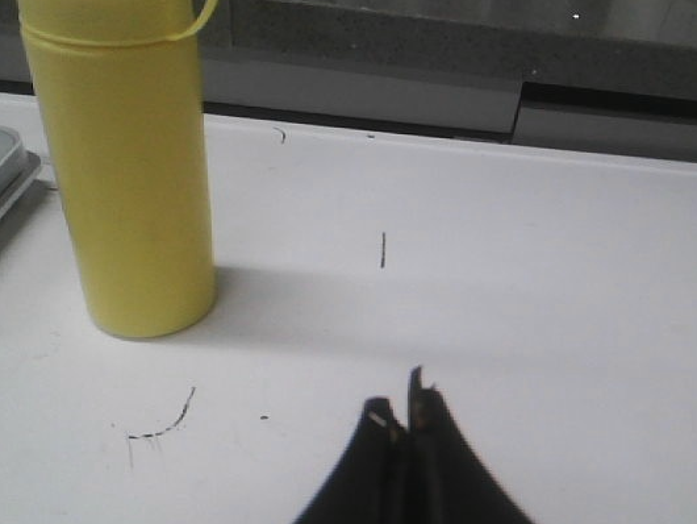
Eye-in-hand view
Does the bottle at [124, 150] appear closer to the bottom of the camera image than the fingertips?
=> no
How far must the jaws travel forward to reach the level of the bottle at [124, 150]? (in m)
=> roughly 0.154 m
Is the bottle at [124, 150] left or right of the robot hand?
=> left
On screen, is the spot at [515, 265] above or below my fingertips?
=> above
